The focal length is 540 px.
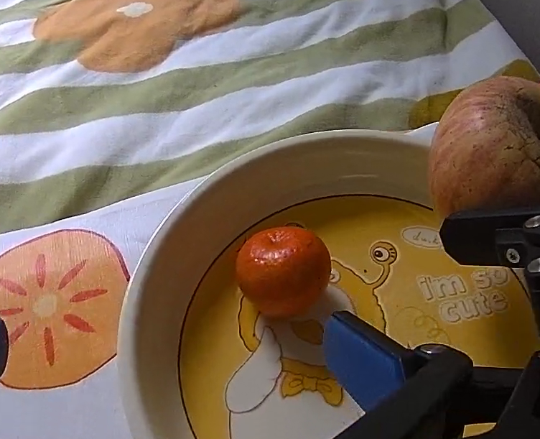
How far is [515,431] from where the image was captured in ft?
0.24

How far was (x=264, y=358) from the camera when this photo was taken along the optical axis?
0.21 m

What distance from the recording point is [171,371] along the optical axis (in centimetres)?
19.8

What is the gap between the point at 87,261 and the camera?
24.2cm

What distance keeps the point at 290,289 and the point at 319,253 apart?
18 mm

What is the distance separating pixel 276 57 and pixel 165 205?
41.8 centimetres

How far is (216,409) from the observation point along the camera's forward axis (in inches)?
7.74

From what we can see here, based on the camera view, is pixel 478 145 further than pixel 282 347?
No

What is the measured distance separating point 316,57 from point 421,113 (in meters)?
0.15

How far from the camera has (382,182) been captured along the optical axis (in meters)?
0.26

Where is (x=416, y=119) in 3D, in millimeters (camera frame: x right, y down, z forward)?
(161, -105, 561)

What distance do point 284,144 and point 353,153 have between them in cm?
3.4

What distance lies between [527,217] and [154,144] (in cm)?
44.6

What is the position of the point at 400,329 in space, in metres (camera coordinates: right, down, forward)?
(0.056, 0.046, 0.220)

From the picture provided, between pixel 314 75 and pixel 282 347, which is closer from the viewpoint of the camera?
pixel 282 347

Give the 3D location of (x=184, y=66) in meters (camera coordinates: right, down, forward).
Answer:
(-0.099, -0.184, 0.622)

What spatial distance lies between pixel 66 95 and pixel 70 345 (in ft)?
1.43

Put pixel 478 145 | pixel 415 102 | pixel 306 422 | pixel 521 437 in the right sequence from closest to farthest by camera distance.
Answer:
pixel 521 437 < pixel 478 145 < pixel 306 422 < pixel 415 102

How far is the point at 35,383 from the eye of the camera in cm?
20.2

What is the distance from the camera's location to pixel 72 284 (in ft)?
0.76

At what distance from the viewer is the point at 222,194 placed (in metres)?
0.23

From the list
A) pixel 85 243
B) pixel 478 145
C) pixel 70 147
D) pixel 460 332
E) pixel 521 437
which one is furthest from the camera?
pixel 70 147

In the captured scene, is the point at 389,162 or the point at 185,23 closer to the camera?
the point at 389,162
